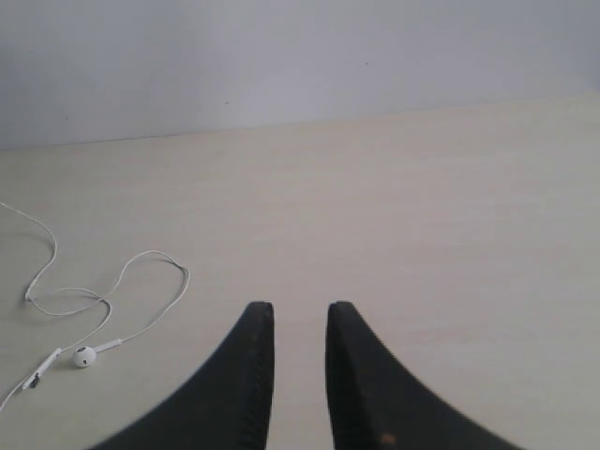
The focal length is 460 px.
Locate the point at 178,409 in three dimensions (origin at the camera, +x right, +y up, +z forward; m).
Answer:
(-0.018, -0.031, 0.070)

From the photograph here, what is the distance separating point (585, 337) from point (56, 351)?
1.300 ft

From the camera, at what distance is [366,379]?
0.08 metres

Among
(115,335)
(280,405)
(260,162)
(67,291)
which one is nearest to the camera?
(280,405)

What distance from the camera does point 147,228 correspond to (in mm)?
499

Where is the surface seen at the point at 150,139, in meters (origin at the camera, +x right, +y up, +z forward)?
(-0.223, 0.101, 0.698)

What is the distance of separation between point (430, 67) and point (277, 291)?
414 millimetres

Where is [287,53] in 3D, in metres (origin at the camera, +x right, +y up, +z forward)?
(-0.015, 0.207, 0.629)

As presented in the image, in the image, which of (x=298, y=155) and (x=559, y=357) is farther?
(x=298, y=155)

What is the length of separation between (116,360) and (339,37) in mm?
474

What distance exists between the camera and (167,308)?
39.6cm

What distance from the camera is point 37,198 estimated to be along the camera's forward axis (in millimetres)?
576

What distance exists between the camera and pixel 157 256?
0.46 m

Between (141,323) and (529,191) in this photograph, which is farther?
(529,191)

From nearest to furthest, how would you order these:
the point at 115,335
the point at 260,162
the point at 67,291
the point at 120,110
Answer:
1. the point at 115,335
2. the point at 67,291
3. the point at 260,162
4. the point at 120,110

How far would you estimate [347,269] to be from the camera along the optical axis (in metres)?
0.41

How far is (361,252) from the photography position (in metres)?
0.43

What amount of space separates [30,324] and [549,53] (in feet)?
2.27

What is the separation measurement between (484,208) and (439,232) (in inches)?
2.50

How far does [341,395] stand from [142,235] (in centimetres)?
43.1

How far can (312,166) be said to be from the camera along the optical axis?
22.77 inches

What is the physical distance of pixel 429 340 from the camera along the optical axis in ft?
1.12

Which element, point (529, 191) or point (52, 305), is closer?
point (52, 305)
